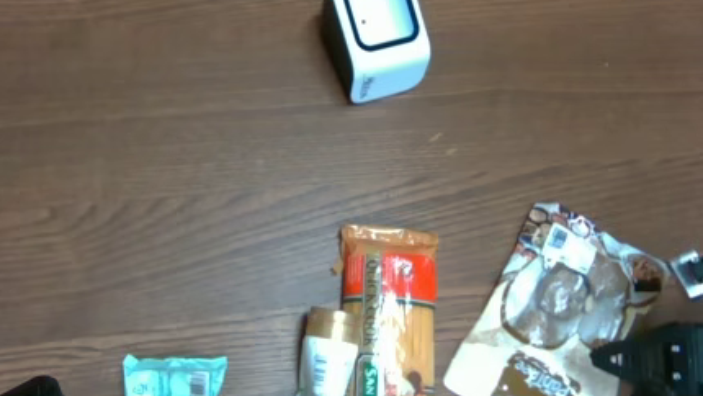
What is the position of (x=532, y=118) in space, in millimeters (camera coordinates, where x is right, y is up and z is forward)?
(210, 92, 628)

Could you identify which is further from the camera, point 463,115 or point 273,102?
point 463,115

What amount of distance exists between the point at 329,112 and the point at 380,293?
0.21 m

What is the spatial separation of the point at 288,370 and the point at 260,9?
395 mm

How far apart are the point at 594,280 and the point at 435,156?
21.4 cm

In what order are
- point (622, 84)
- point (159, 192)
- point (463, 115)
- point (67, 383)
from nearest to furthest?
point (67, 383) → point (159, 192) → point (463, 115) → point (622, 84)

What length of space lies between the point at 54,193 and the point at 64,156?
0.04 m

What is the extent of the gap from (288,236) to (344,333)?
0.12m

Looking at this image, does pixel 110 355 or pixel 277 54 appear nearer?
pixel 110 355

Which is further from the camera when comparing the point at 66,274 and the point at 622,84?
the point at 622,84

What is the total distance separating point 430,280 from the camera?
50.8 cm

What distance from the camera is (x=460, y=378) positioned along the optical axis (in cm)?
50.4

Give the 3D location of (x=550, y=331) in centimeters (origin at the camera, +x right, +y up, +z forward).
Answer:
(19.9, -13.4, 53.2)

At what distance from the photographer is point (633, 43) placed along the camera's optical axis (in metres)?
0.70

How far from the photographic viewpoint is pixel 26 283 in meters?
0.46

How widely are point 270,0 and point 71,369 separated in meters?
0.43

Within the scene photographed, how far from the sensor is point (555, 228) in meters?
0.58

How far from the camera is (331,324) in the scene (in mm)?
445

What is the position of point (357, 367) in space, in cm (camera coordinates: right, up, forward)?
(0.5, -14.9, 46.1)

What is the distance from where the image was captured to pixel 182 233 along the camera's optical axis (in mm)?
500

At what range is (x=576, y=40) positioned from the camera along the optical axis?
2.245 ft

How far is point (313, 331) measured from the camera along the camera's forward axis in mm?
446

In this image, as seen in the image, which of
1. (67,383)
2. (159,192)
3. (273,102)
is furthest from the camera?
(273,102)
